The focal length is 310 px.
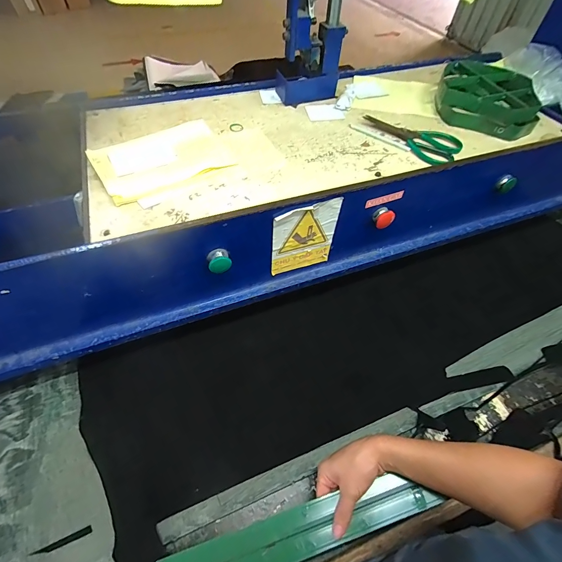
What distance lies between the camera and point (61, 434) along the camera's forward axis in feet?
1.85

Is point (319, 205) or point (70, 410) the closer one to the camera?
point (319, 205)

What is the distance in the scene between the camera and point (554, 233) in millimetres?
932

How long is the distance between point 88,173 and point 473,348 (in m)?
0.86

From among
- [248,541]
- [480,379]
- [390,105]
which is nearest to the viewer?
[248,541]

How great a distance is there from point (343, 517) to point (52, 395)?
1.888 ft

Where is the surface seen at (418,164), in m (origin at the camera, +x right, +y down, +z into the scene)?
(0.267, -0.227, 0.594)

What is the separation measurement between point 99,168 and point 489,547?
691mm

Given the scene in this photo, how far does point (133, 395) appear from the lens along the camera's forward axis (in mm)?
609

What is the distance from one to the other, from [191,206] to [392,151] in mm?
416

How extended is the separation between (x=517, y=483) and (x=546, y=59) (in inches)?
39.43

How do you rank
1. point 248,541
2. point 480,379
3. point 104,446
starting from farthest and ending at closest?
point 480,379 > point 104,446 > point 248,541

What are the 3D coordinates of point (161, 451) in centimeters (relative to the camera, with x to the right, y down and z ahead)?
(-21.9, 31.1, 55.9)

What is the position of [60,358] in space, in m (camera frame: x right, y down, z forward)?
(-0.391, 0.138, 0.544)

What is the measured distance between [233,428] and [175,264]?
1.088 ft

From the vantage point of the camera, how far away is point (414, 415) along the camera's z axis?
609 millimetres

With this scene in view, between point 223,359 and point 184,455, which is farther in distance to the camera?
point 223,359

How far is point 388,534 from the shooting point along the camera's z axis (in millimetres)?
505

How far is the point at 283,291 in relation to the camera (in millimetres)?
644

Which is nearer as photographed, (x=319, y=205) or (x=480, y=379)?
(x=319, y=205)

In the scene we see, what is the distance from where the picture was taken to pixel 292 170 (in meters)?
0.57

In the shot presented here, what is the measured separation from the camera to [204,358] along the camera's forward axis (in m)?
0.66

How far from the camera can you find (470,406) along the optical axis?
0.64 meters
